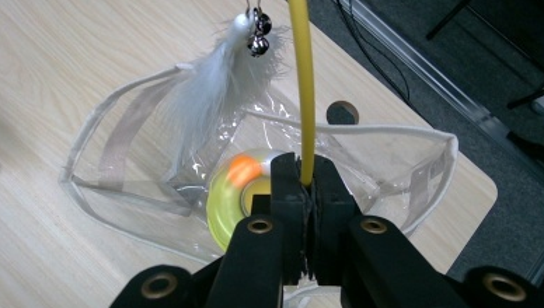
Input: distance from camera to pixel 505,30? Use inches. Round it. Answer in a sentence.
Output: Pixel 505,30 is at a depth of 50 in.
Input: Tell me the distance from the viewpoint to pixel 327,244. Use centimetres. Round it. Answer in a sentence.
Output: The depth of pixel 327,244 is 8 cm.
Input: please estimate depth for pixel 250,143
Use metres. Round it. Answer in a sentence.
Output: The z-distance from the camera to pixel 250,143 is 0.43 m.
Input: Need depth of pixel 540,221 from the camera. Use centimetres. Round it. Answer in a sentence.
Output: The estimated depth of pixel 540,221 from the camera is 111 cm.
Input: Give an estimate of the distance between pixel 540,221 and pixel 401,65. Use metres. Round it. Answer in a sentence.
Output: The real-world distance between pixel 540,221 and pixel 401,65 is approximately 0.77 m.
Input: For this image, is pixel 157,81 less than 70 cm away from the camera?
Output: Yes
